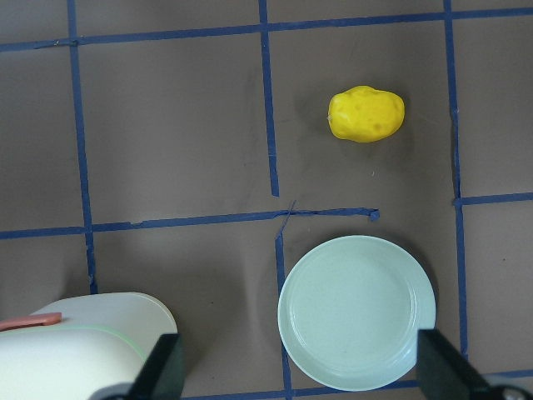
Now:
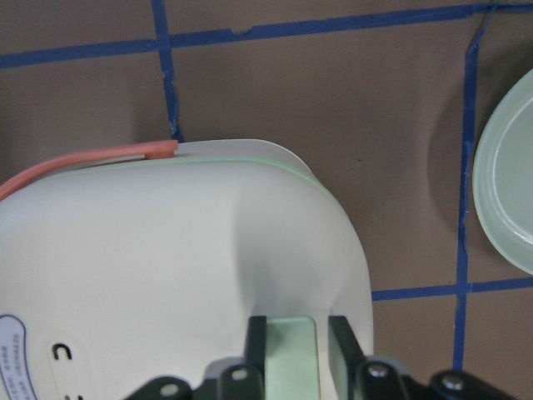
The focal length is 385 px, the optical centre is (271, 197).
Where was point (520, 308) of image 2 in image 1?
out of view
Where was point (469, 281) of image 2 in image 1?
[292, 388]
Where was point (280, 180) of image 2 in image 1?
[105, 343]
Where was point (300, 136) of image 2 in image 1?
[173, 287]
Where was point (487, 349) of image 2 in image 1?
out of view
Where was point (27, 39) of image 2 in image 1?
[3, 224]
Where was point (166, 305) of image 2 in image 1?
out of view
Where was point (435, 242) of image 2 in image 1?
[266, 360]
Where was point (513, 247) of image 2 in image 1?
[312, 365]
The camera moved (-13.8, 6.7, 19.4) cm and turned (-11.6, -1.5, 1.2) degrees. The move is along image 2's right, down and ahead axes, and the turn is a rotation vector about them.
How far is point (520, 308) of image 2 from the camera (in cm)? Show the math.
Match in image 1: out of view, so can't triangulate
Depth ~ 36.3 cm
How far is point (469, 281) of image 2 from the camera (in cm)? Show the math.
Match in image 1: (292, 388)
Lens distortion: small
Without the rotation = (292, 388) rotated by (11.6, 1.5, -1.2) degrees = (303, 298)
Parallax in x = 303 - 469 = -166 px
Pixels from centre = 303 - 271 = 32 px
Depth = (focal length * move right - pixels from centre * move ahead) / parallax = (385 * (-13.8) - 32 * 19.4) / (-166) = (-5313 - 620.8) / (-166) = -5933.8 / (-166) = 35.7 cm
